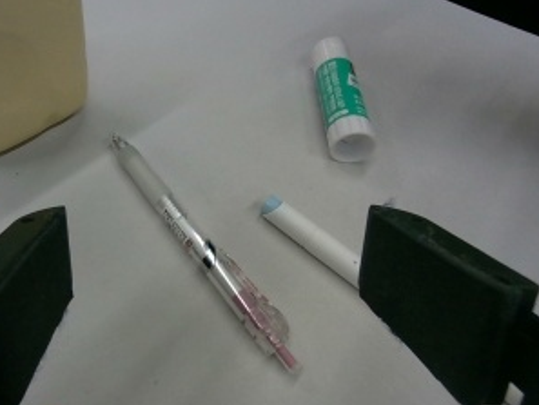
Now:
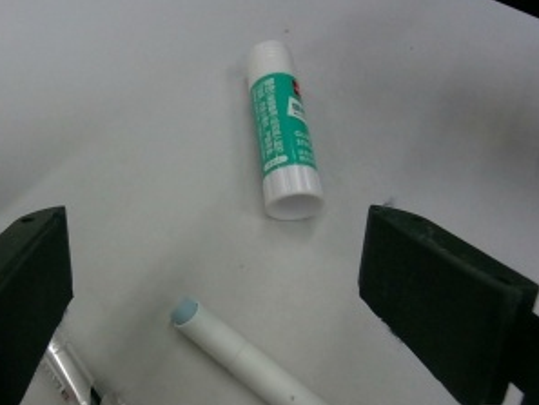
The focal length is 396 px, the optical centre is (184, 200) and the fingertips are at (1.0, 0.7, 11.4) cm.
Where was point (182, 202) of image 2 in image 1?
[264, 142]
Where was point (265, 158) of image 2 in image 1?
[330, 113]
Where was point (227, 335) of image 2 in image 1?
[303, 221]
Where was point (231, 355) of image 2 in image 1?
[306, 235]
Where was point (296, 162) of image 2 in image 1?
[355, 113]
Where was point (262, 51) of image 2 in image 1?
[325, 44]
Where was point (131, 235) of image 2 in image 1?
[227, 159]
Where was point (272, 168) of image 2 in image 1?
[336, 118]
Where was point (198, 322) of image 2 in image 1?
[280, 212]
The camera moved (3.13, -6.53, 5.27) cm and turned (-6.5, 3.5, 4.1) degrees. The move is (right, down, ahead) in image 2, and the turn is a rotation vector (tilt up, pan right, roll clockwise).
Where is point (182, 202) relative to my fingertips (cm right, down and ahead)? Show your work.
Same point in image 1: (264, 142)
Lens distortion: small
Corrected for the turn = (264, 142) rotated by (6.5, -3.5, -4.1) degrees = (235, 91)
Shift in y = 91 - 202 = -111 px
Pixels from centre = 91 - 200 = -109 px
Depth = (focal length · move down - pixels from centre · move ahead) / shift = (396 · (-6.53) - (-109) · 5.27) / (-111) = (-2585.88 - (-574.43)) / (-111) = -2011.45 / (-111) = 18.1 cm
Right of the camera = (x - centre x) · depth / focal length = (182 - 184) · 18.1 / 396 = -0.1 cm
Down from the camera = (y - centre y) · depth / focal length = (202 - 200) · 18.1 / 396 = 0.1 cm
Offset = (right, down, depth) - fingertips = (-0.1, 0.1, 18.1) - (1.0, 0.7, 11.4) = (-1.1, -0.6, 6.7) cm
Would closing now pinch that exact spot? no
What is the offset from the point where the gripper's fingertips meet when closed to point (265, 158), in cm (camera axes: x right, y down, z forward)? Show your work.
Same point in image 1: (330, 113)
Lens distortion: small
Corrected for the turn = (330, 113) rotated by (6.5, -3.5, -4.1) degrees = (299, 57)
Shift in y = 57 - 158 = -101 px
Pixels from centre = 57 - 200 = -143 px
Depth = (focal length · move down - pixels from centre · move ahead) / shift = (396 · (-6.53) - (-143) · 5.27) / (-101) = (-2585.88 - (-753.61)) / (-101) = -1832.27 / (-101) = 18.1 cm
Right of the camera = (x - centre x) · depth / focal length = (265 - 184) · 18.1 / 396 = 3.7 cm
Down from the camera = (y - centre y) · depth / focal length = (158 - 200) · 18.1 / 396 = -1.9 cm
Offset = (right, down, depth) - fingertips = (3.7, -1.9, 18.1) - (1.0, 0.7, 11.4) = (2.7, -2.6, 6.7) cm
Would closing now pinch that exact spot? no
